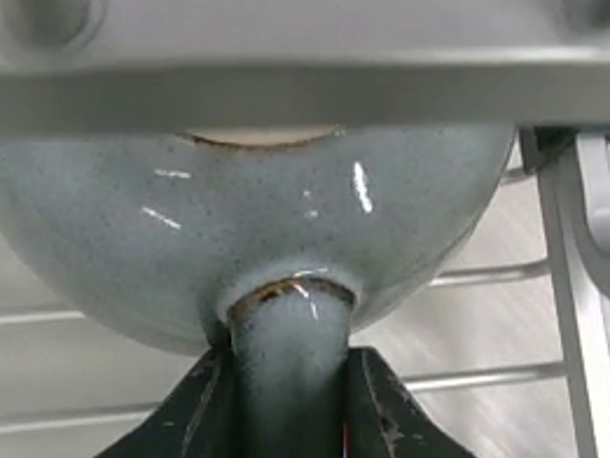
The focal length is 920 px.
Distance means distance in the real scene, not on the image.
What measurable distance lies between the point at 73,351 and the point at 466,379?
100 mm

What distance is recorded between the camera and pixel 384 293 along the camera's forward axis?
0.138 m

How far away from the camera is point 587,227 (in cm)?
18.2

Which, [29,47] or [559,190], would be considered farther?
[559,190]

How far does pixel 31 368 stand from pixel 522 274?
0.124 metres

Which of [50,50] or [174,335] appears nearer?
[50,50]

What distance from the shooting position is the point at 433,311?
244mm

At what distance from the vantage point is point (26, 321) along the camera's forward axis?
0.752 feet

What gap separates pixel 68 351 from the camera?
0.753ft

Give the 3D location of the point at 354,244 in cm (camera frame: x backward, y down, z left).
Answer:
(-12.9, 0.2, -0.7)

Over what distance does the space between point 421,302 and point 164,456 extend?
0.155 meters

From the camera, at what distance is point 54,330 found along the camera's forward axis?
0.230m

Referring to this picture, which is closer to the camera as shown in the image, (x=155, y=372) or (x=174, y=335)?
(x=174, y=335)

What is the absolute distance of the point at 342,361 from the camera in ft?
0.432

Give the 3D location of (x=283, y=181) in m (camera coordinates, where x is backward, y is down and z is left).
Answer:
(-0.126, -0.007, 0.003)

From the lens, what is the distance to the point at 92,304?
136 mm

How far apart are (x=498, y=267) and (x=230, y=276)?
0.390ft

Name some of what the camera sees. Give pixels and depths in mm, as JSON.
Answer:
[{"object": "round grey glazed mug", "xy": [244, 202], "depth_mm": 126}]
